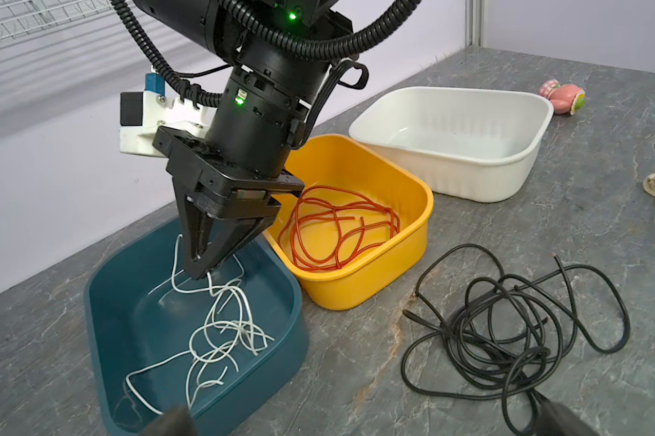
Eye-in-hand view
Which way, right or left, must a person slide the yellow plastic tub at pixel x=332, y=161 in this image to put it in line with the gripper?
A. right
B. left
A.
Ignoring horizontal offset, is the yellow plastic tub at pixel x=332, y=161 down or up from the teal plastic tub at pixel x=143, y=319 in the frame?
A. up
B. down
A.
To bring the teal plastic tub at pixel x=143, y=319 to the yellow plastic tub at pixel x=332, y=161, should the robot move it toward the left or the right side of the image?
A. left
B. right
B.
